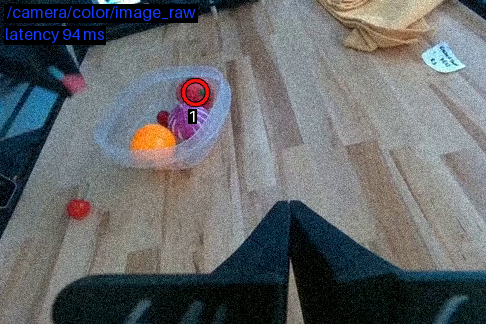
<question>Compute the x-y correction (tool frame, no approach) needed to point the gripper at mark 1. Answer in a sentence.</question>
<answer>The offset is 0.103 metres left and 0.006 metres up.</answer>
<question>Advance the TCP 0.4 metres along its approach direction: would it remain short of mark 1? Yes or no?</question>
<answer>no</answer>
